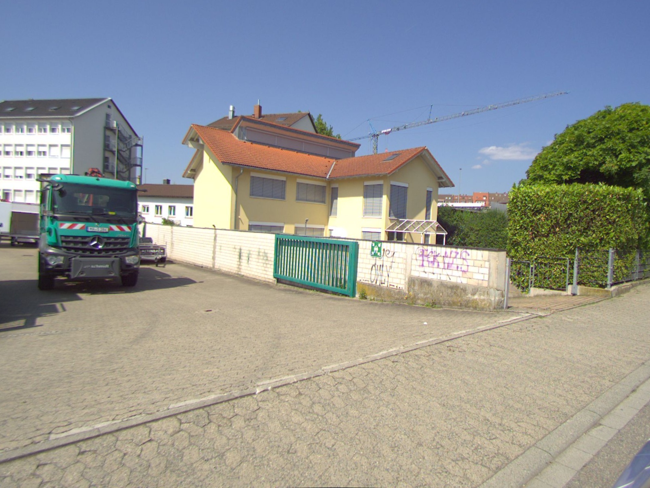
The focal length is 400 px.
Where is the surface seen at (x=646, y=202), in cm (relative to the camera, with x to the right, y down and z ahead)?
(876, -108, 1072)

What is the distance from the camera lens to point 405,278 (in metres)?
9.79

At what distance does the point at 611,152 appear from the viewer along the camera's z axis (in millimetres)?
11576

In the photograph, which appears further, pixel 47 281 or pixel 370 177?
pixel 370 177

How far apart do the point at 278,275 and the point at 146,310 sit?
228 inches

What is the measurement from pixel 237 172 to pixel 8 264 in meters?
13.0

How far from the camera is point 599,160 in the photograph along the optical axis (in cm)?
1163

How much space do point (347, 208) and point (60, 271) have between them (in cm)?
2125

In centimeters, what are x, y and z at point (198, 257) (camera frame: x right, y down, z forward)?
(-627, 65, 2029)

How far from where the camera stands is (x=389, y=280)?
10178 millimetres

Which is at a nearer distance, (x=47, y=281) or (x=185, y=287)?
(x=47, y=281)

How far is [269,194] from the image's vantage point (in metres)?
28.6

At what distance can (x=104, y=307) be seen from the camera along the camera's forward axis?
29.6ft

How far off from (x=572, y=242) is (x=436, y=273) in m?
4.50

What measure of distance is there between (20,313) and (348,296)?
7397 millimetres

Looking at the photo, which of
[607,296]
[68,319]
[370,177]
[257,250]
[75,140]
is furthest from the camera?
[75,140]

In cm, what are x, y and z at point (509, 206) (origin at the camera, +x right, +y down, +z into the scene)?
(566, -110, 1216)

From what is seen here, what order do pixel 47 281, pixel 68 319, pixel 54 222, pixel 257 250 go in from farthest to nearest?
pixel 257 250 → pixel 47 281 → pixel 54 222 → pixel 68 319

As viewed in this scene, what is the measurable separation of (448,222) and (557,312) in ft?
88.3

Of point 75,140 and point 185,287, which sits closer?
point 185,287

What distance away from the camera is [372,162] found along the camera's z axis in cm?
2932

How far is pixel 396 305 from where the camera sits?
372 inches

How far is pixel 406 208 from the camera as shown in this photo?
28564 millimetres
